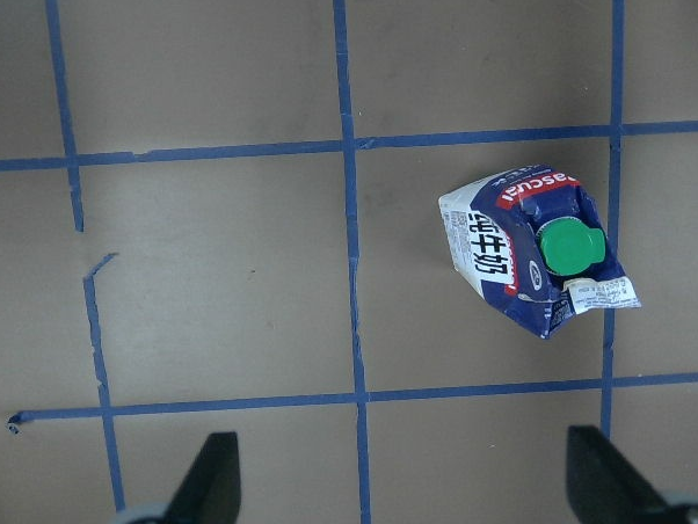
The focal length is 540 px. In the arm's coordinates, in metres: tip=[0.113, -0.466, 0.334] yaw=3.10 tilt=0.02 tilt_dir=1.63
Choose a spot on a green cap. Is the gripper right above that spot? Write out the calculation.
Green cap: at (572, 246)
Where the gripper would land: (373, 267)
Offset right in the picture ≈ 0.105 m
Offset up in the picture ≈ 0.041 m
Picture right, in the arm's axes = (cos(yaw), sin(yaw)) = (cos(3.10), sin(3.10)) = (-0.999, 0.042)
Picture up, in the arm's axes = (-sin(yaw), cos(yaw)) = (-0.042, -0.999)
Move = offset right × picture right + offset up × picture up = 0.105 × (-0.999, 0.042) + 0.041 × (-0.042, -0.999) = (-0.107, -0.037) m
Target = tip + move = (0.113, -0.466) + (-0.107, -0.037) = (0.006, -0.503) m
Length of the move = √((-0.107)² + (-0.037)²) = 0.113 m
Lined up (within 0.02 m)? 0.113 ≥ 0.02, so no
